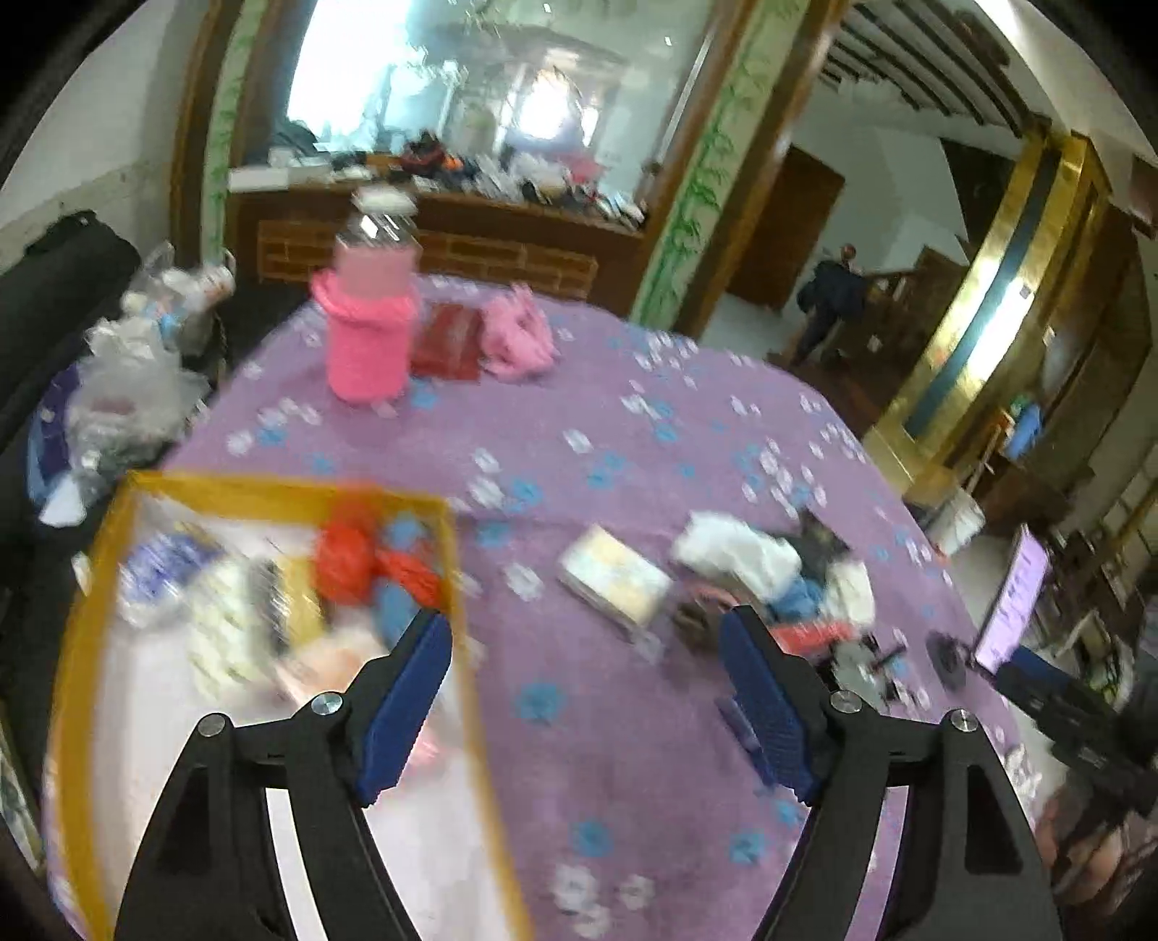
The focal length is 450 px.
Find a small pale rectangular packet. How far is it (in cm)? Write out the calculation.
Position in the image: (616, 580)
Endpoints: (572, 544), (657, 613)
Size in pixels = sqrt((657 - 572)^2 + (613 - 544)^2) = 109 px
Physical size: about 7.4 cm
Depth = focal length * physical size / size in pixels = 450 * 7.4 / 109 = 30.6 cm
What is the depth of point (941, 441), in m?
1.664
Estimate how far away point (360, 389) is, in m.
0.354
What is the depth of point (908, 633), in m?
0.367
